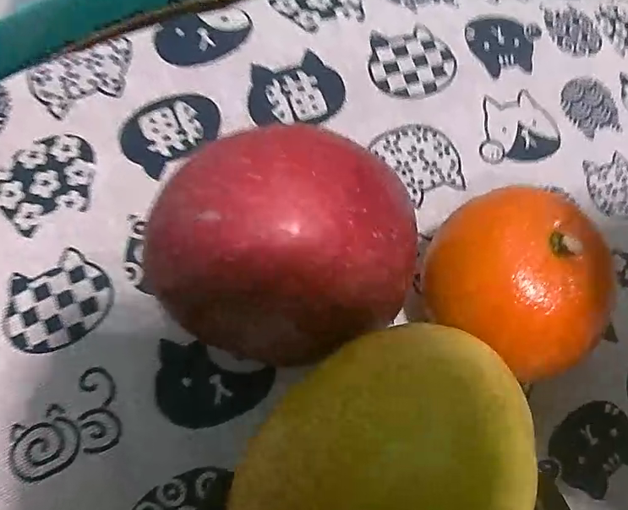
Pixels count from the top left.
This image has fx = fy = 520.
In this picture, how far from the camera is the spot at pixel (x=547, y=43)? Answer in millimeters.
about 236 millimeters
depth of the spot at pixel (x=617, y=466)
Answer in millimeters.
about 156 millimeters
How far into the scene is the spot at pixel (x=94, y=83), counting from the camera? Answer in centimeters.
about 18.6 centimeters
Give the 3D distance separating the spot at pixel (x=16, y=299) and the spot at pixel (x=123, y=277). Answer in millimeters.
about 41 millimeters
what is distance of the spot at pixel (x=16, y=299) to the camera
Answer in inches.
about 6.3 inches
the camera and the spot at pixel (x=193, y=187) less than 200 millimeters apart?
yep
